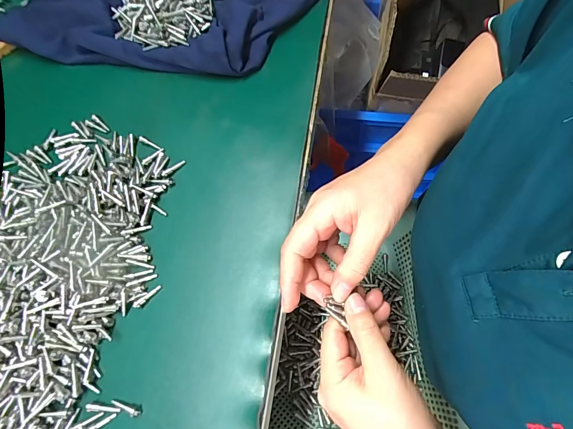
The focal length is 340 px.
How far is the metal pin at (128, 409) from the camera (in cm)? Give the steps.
Edges: (110, 401), (140, 414)
Actual size ~ 2.3 cm
Apparent size = sqrt((140 - 110)**2 + (414 - 401)**2) = 33 px
Distance = focal length * actual size / apparent size = 340 * 2.3 / 33 = 23.7 cm
